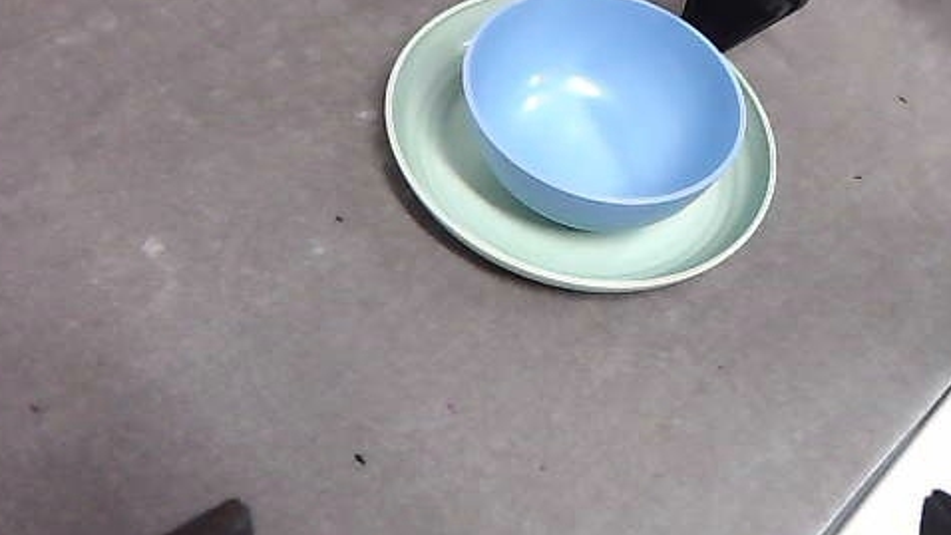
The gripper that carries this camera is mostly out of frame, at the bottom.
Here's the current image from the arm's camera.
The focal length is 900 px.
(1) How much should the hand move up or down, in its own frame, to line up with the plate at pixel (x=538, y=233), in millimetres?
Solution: down: 52 millimetres
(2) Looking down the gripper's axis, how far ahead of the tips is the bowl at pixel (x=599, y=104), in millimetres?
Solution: 400 millimetres
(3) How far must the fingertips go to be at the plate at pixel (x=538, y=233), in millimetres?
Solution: 326 millimetres
